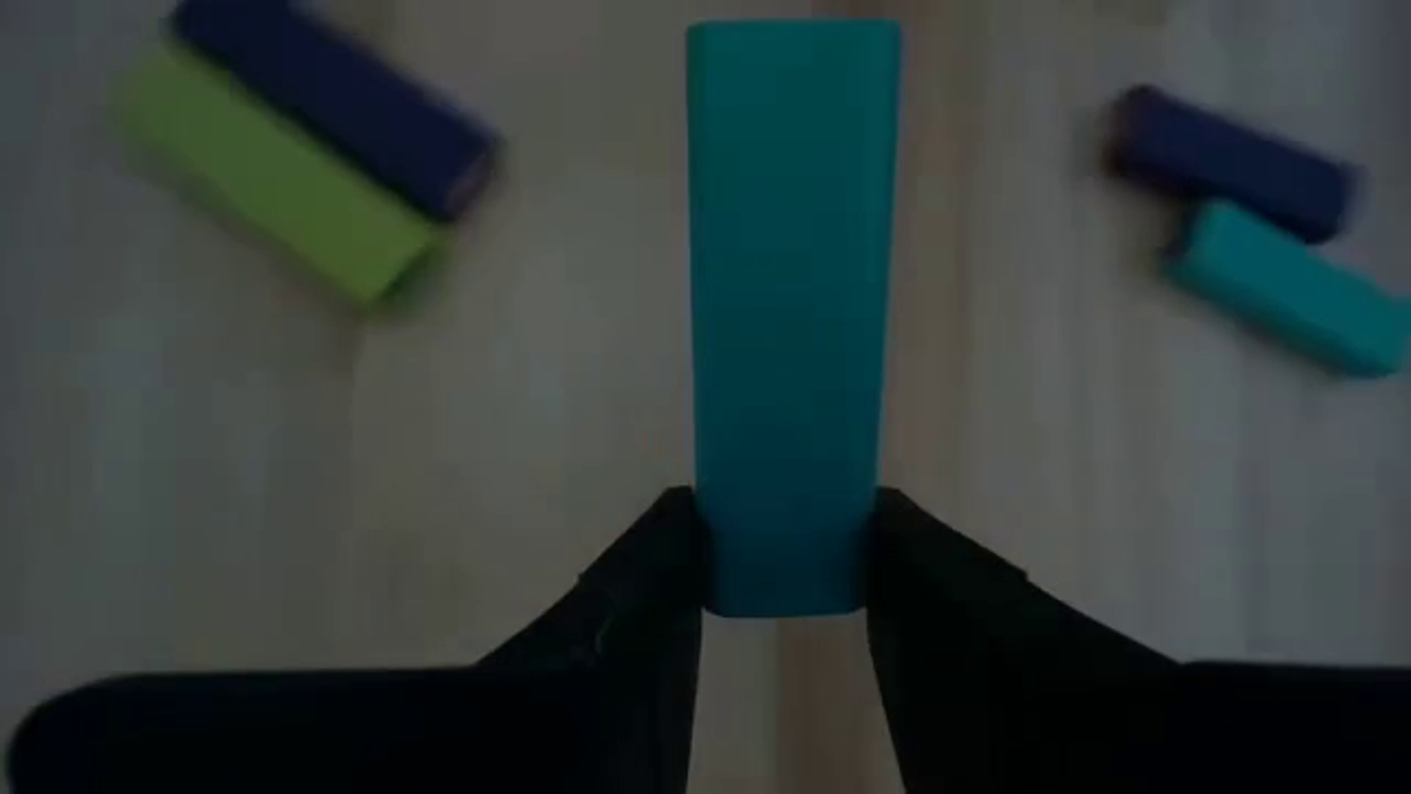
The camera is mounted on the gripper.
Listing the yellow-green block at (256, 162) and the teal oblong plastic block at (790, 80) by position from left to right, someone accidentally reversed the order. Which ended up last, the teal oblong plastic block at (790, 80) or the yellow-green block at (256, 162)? the yellow-green block
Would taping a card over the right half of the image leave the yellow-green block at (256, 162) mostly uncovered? yes
